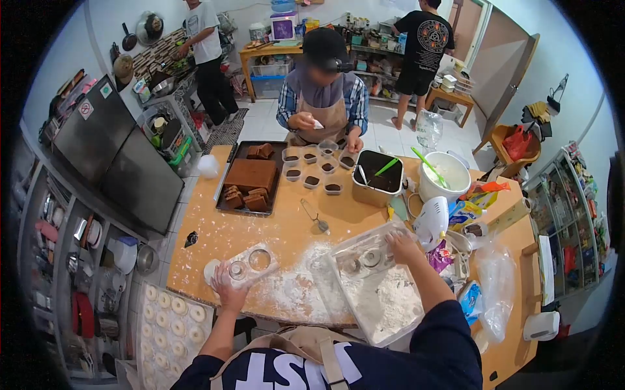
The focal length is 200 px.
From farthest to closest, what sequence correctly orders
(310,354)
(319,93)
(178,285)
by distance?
(319,93) → (178,285) → (310,354)

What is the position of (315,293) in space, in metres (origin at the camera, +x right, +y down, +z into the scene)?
(-0.005, 0.295, 0.604)

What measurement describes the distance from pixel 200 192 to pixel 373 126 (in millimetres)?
1821

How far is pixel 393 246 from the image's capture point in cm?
57.8

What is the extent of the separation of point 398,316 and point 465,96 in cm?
268.5

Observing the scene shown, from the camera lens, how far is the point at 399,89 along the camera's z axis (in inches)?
69.02

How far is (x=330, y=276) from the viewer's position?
63.3 cm

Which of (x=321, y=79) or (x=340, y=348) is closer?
(x=340, y=348)

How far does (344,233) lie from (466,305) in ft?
1.827

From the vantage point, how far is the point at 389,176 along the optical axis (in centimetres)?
76.6

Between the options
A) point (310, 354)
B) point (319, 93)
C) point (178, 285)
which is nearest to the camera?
point (310, 354)

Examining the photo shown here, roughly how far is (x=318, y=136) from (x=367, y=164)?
1.146 ft

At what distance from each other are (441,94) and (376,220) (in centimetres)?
212.9

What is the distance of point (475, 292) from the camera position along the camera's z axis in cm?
51.6

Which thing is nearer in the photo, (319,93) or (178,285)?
(178,285)

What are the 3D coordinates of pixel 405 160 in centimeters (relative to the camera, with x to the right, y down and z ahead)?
(42.9, -20.5, 89.1)

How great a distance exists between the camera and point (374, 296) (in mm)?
579

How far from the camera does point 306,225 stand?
717 millimetres

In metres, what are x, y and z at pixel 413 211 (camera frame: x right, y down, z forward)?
(0.379, 0.037, 0.728)

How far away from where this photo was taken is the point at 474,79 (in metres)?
1.598

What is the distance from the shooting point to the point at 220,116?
190.7 cm

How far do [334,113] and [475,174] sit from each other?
1919 mm

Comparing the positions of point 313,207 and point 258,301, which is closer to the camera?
point 258,301
